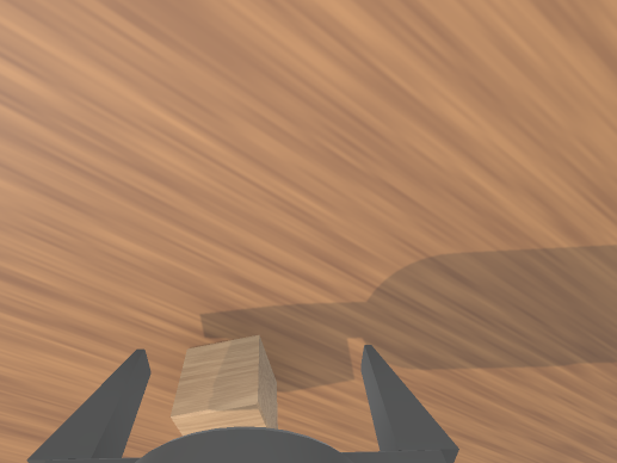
measured depth of the spot at pixel <372, 91> = 5 inches
depth of the block seen at <226, 388> = 6 inches
the spot at pixel <518, 374> / the block seen at <226, 388> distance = 6 inches
the spot at pixel <86, 409> z-depth = 4 inches
range to the spot at pixel <474, 295> = 7 inches
the spot at pixel <277, 28> or the spot at pixel <307, 286> farther away = the spot at pixel <307, 286>
